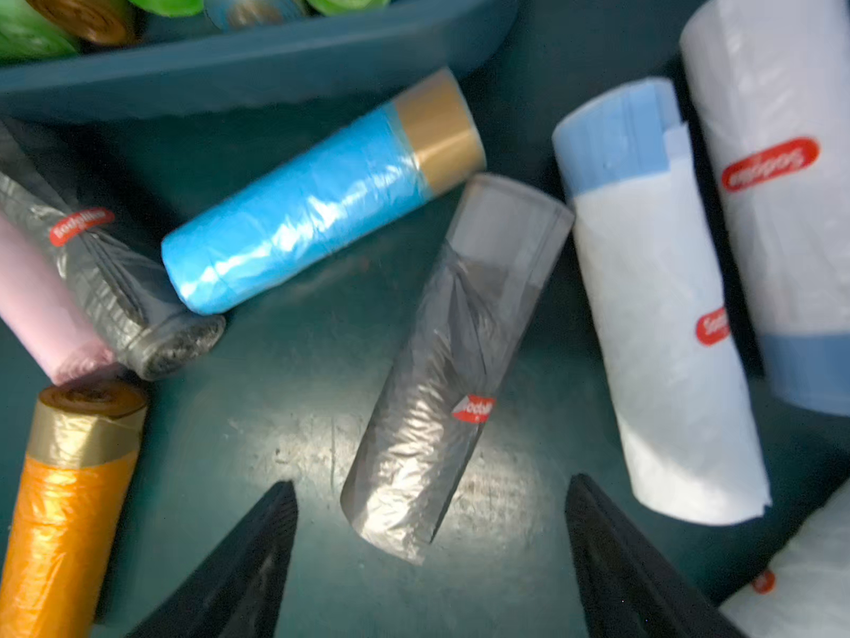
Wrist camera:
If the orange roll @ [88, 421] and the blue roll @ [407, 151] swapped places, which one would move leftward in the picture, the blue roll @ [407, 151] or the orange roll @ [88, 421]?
the blue roll

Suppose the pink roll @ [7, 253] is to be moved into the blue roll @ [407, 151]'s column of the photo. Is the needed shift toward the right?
yes

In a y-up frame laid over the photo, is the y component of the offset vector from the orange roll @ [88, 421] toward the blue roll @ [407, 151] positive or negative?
positive

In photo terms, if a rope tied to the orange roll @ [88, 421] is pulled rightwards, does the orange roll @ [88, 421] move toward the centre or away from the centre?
toward the centre

